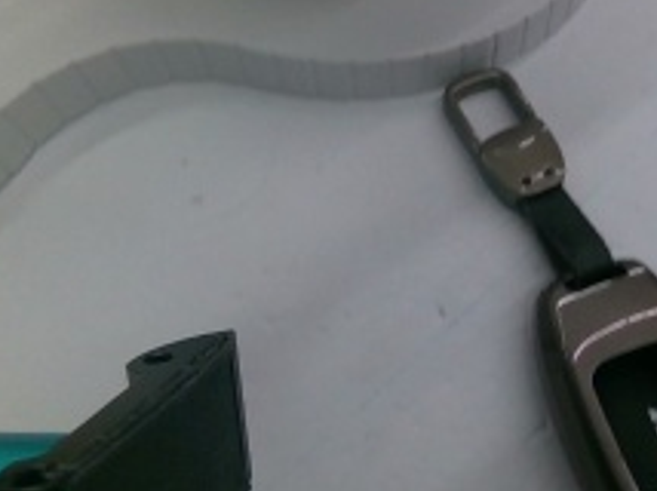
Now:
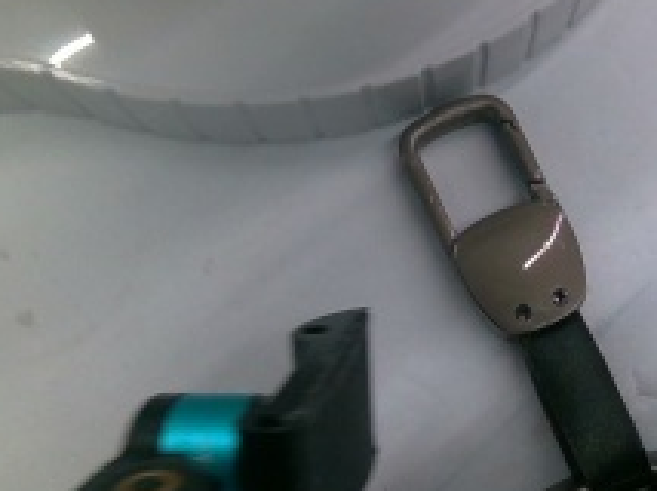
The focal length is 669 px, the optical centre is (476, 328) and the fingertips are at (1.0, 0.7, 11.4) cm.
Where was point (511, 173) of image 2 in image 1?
[514, 114]
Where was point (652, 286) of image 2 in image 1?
[608, 181]
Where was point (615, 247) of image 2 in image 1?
[582, 159]
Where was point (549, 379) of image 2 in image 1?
[547, 222]
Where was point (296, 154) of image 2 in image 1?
[377, 106]
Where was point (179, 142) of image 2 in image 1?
[303, 98]
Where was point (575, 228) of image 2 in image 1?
[556, 137]
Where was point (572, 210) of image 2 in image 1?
[553, 129]
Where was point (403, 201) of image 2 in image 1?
[446, 134]
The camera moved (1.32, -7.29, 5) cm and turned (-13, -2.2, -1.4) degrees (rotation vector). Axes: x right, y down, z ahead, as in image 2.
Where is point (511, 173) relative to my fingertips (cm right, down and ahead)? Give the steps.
Match in image 1: (514, 114)
Lens distortion: small
Without the rotation = (514, 114) rotated by (13, 2.2, 1.4) degrees = (553, -69)
Parallax in y = -69 - 173 = -242 px
Pixels from centre = -69 - 328 = -397 px
Depth = (focal length · move down - pixels from centre · move ahead) / parallax = (669 · (-7.29) - (-397) · 5) / (-242) = (-4877.01 - (-1985)) / (-242) = -2892.01 / (-242) = 12.0 cm
Right of the camera = (x - centre x) · depth / focal length = (511 - 476) · 12.0 / 669 = 0.6 cm
Down from the camera = (y - centre y) · depth / focal length = (173 - 328) · 12.0 / 669 = -2.8 cm
Offset = (right, down, depth) - fingertips = (0.6, -2.8, 12.0) - (1.0, 0.7, 11.4) = (-0.4, -3.5, 0.6) cm
Between the fingers? no
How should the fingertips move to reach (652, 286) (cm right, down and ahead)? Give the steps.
Match in image 1: (608, 181)
Lens distortion: small
Without the rotation = (608, 181) rotated by (13, 2.2, 1.4) degrees = (653, 12)
Parallax in y = 12 - 286 = -274 px
Pixels from centre = 12 - 328 = -316 px
Depth = (focal length · move down - pixels from centre · move ahead) / parallax = (669 · (-7.29) - (-316) · 5) / (-274) = (-4877.01 - (-1580)) / (-274) = -3297.01 / (-274) = 12.0 cm
Right of the camera = (x - centre x) · depth / focal length = (652 - 476) · 12.0 / 669 = 3.2 cm
Down from the camera = (y - centre y) · depth / focal length = (286 - 328) · 12.0 / 669 = -0.8 cm
Offset = (right, down, depth) - fingertips = (3.2, -0.8, 12.0) - (1.0, 0.7, 11.4) = (2.2, -1.5, 0.6) cm
Between the fingers? maybe
